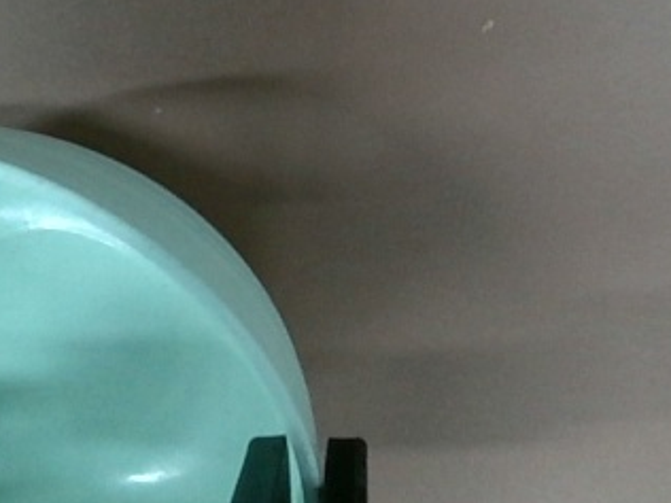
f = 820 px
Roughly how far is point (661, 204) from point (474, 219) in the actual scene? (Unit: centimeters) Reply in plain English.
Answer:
That's roughly 3.9 cm.
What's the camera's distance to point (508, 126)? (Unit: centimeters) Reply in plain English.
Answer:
Approximately 16.3 cm.
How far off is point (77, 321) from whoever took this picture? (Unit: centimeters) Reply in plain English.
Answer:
Point (77, 321) sits about 19.4 cm away.
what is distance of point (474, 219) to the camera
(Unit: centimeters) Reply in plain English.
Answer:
It's roughly 17.4 cm from the lens.
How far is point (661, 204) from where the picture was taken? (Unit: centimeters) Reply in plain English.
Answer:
The camera is 16.8 cm from point (661, 204).
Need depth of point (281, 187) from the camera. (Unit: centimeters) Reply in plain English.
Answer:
17.5 cm from the camera.
